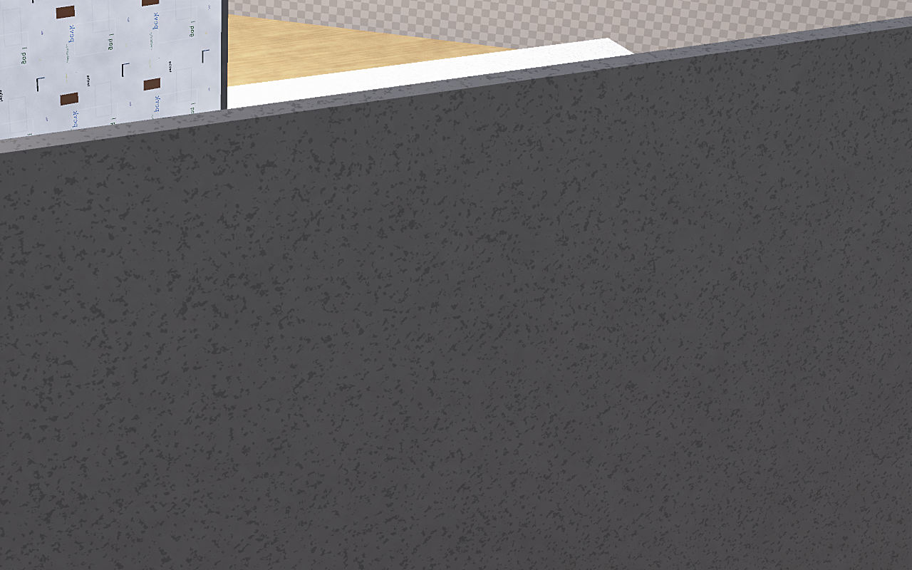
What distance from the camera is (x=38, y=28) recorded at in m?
1.60

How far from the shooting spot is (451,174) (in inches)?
46.09

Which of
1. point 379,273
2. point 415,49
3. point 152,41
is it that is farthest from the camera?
point 415,49

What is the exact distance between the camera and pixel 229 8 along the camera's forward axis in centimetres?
488.6

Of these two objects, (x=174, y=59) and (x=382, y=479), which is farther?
(x=174, y=59)

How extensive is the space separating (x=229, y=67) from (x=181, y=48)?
285.0 cm

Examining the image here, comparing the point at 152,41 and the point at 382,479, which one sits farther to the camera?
the point at 152,41

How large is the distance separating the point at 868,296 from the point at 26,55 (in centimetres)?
87.0

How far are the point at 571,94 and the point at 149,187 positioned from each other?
0.33 m

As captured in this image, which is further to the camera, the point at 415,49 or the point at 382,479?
the point at 415,49

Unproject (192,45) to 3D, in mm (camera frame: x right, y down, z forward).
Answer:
(-287, -261, 1715)

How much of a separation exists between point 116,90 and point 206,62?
108 mm

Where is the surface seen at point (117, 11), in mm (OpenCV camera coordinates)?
(-353, -285, 1643)

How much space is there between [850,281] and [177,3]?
76.0 centimetres

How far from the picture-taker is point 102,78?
166.6 centimetres

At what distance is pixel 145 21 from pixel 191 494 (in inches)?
26.00

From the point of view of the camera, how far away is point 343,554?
1.30 m

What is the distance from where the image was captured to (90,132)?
1.02 m

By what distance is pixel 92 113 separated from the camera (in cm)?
167.8

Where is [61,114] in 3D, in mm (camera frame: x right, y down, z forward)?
(-415, -180, 1656)

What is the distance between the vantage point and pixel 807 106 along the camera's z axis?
132.6cm

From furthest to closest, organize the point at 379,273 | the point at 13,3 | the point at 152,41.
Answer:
the point at 152,41 > the point at 13,3 > the point at 379,273

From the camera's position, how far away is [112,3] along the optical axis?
1.64 metres
